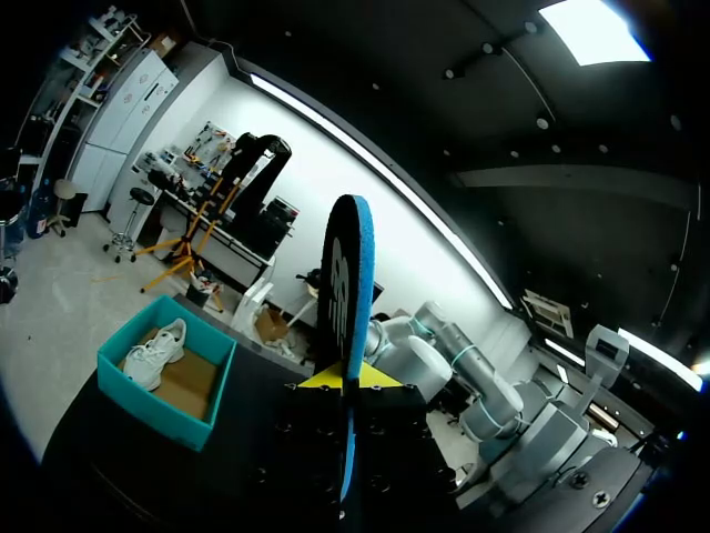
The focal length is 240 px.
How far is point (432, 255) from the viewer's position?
3.652 metres

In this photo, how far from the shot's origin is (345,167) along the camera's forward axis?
2.985m

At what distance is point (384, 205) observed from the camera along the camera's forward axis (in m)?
3.256

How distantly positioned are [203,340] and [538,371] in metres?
6.944

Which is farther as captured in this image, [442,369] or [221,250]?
[221,250]

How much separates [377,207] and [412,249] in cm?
84.9

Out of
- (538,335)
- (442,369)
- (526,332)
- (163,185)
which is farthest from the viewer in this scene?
(526,332)

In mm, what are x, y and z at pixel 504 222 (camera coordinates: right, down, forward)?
(2443, -801, 3177)

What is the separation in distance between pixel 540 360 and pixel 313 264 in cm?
596.8

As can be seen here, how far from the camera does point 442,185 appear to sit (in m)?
3.018

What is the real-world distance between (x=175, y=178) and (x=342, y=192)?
2.234 m

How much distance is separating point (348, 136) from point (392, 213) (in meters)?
1.303

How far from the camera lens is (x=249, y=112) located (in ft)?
8.049

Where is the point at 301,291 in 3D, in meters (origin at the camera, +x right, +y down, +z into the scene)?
(-0.726, 0.269, 3.206)

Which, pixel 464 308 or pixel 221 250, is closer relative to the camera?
pixel 221 250

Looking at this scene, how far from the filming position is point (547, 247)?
8.982 feet

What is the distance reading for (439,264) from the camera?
3726 mm

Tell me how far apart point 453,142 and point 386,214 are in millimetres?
1411

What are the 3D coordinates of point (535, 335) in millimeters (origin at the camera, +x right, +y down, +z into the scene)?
(4204, 1472, 4075)

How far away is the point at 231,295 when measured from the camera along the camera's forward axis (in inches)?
109.24

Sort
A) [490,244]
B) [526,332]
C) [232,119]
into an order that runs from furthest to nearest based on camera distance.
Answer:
1. [526,332]
2. [490,244]
3. [232,119]

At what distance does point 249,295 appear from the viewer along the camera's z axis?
220.3cm

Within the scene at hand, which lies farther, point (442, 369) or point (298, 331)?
point (298, 331)
